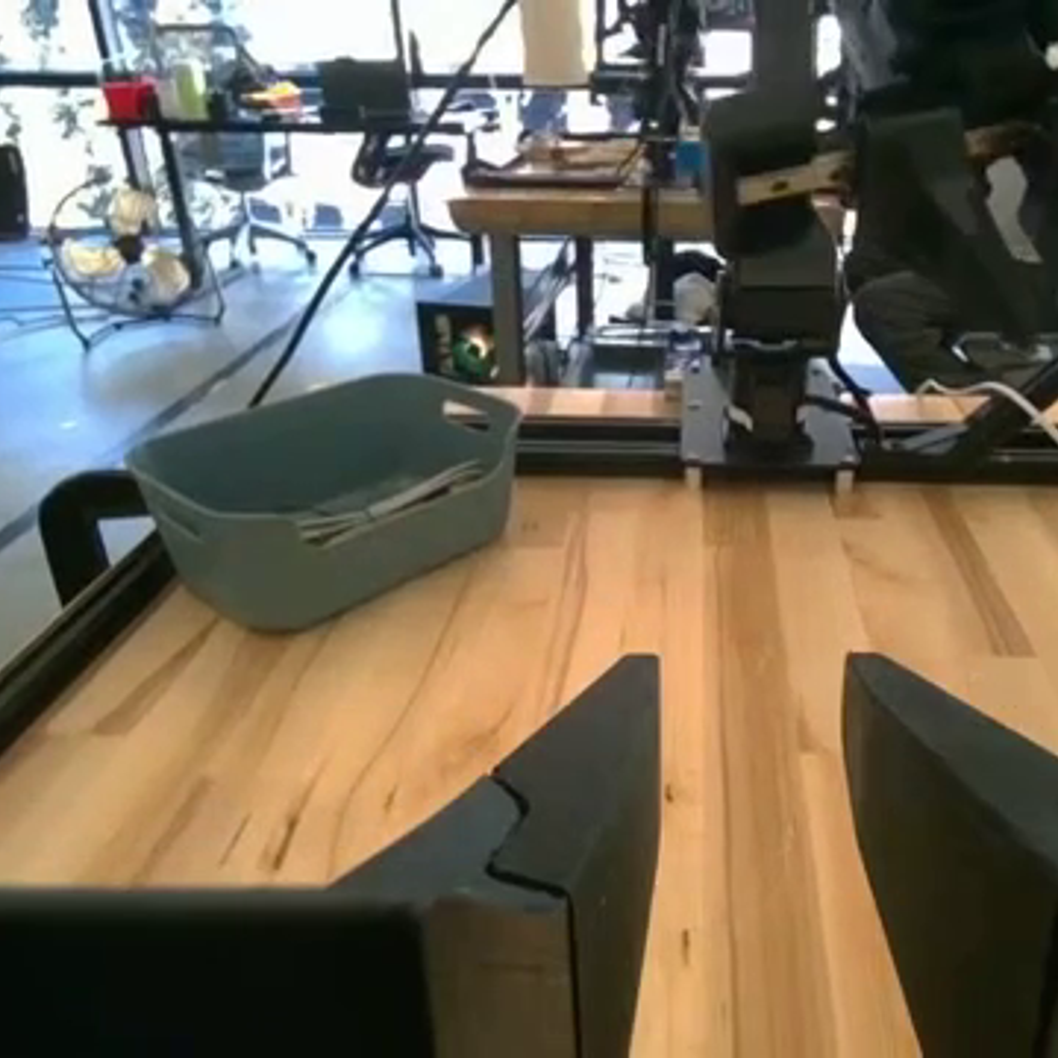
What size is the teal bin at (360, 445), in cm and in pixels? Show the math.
Actual size ≈ 20.4 cm
Edge pixels: (169, 550), (514, 450)
Size in pixels = √((514 - 169)² + (550 - 450)²) = 359 px
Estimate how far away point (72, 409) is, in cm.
313.2
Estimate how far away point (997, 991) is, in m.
0.068
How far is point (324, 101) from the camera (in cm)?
339.0
